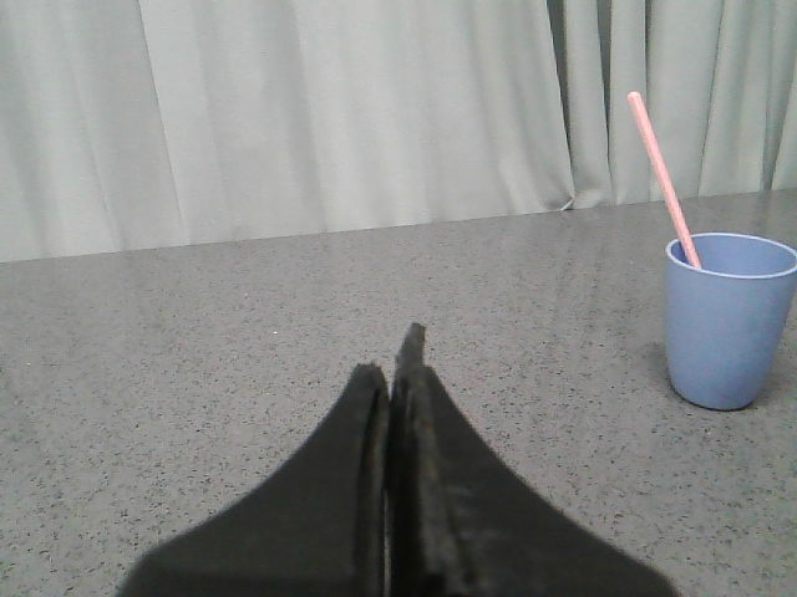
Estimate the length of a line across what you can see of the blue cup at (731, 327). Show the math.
Real span ≈ 12.0 cm
Endpoints: (731, 234), (731, 408)
Apparent span = 408 - 234 = 174 px
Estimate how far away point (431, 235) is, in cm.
79.0
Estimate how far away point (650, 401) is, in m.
0.435
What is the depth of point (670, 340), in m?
0.429
